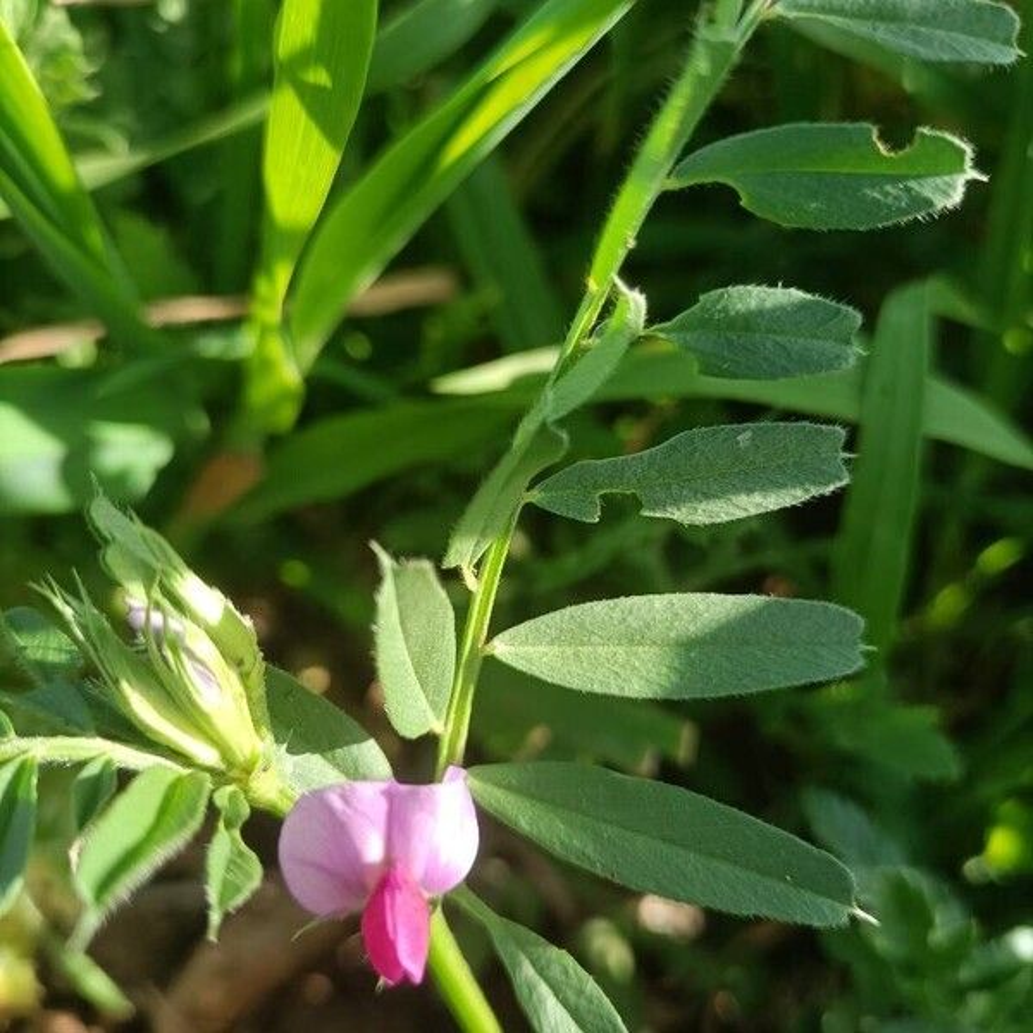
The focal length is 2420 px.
Input: How far is the pink flower from where the picture was taken, in mm?
Output: 141 mm.
Input: Do you know how wide the green leaflet at column 667, row 842 is, in mm?
Output: 7 mm.
Input: What length does the green leaflet at column 667, row 842 have, in mm?
Output: 25 mm.
Input: gripper aperture needed for the pink flower, in mm?
Output: 11 mm.
Input: From the camera, how far is the green leaflet at column 667, row 842, in mm?
Output: 152 mm.
